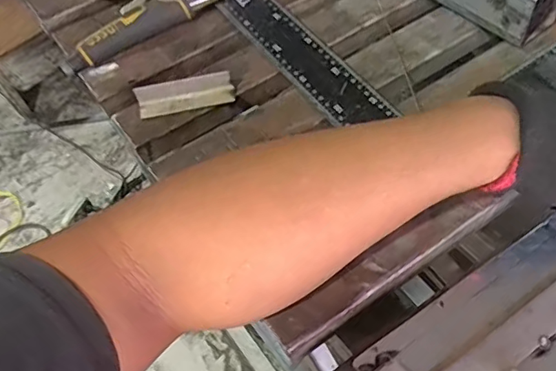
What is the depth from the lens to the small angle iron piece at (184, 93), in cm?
44.7
